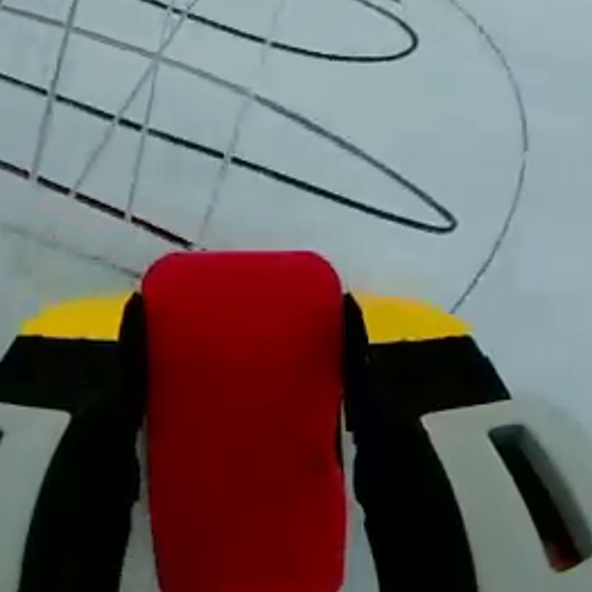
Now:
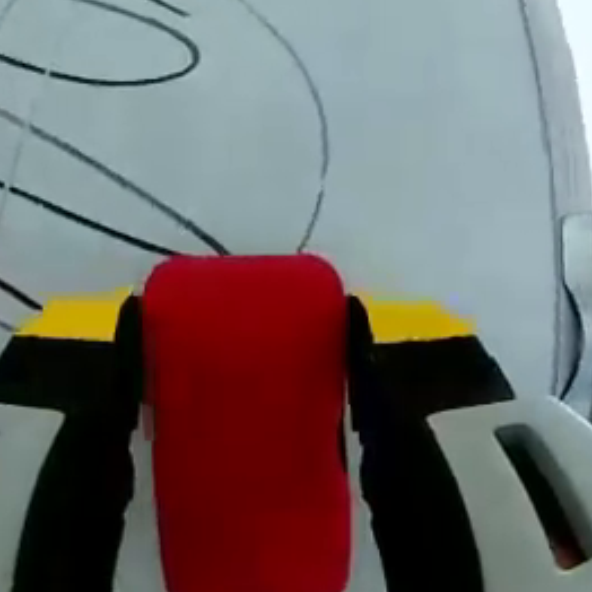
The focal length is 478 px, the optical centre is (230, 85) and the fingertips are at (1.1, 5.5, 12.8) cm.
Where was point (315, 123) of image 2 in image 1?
[514, 106]
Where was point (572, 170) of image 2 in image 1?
out of view
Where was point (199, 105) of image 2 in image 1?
[421, 84]
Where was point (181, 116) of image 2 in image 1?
[407, 93]
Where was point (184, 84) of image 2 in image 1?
[406, 64]
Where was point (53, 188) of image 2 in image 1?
[286, 160]
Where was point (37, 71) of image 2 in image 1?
[255, 40]
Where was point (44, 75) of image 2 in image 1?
[264, 45]
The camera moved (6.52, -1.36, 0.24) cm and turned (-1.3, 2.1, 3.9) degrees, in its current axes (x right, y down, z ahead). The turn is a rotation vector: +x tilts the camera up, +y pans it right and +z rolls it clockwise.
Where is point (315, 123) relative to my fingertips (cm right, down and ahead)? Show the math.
Match in image 1: (514, 106)
Lens distortion: too large to triangulate
Depth ≈ 14.2 cm
Right of the camera = (x - centre x) · depth / focal length = (315 - 230) · 14.2 / 478 = 2.5 cm
Down from the camera = (y - centre y) · depth / focal length = (123 - 85) · 14.2 / 478 = 1.1 cm
From the fingertips = (right, down, depth) - fingertips = (2.5, 1.1, 14.2) - (1.1, 5.5, 12.8) = (1.4, -4.4, 1.4) cm
Would closing now pinch that exact spot? no
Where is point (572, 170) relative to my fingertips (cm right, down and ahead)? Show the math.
Match in image 1: out of view, so can't triangulate
Depth ≈ 13.4 cm
Right of the camera ≈ 11.9 cm
Down from the camera ≈ 3.0 cm
From the fingertips = (right, down, depth) - fingertips = (11.9, 3.0, 13.4) - (1.1, 5.5, 12.8) = (10.8, -2.5, 0.6) cm
Would closing now pinch that exact spot? no
